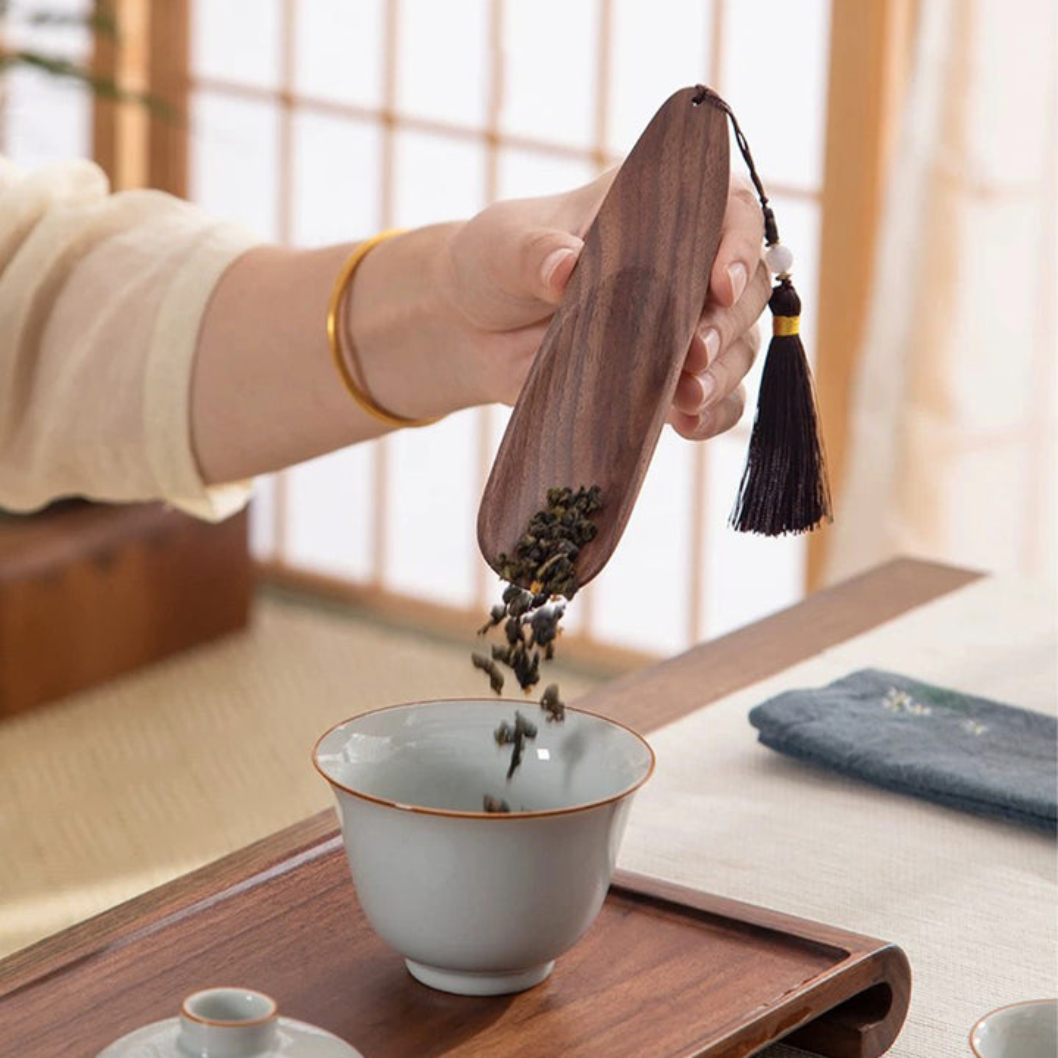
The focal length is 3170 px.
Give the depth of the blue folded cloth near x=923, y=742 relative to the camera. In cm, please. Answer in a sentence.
From the lens, the blue folded cloth near x=923, y=742 is about 109.1 cm away.
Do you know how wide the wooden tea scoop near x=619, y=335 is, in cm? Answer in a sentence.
The wooden tea scoop near x=619, y=335 measures 4.2 cm across.
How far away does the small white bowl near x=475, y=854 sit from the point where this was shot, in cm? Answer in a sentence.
Looking through the camera, the small white bowl near x=475, y=854 is about 84.6 cm away.
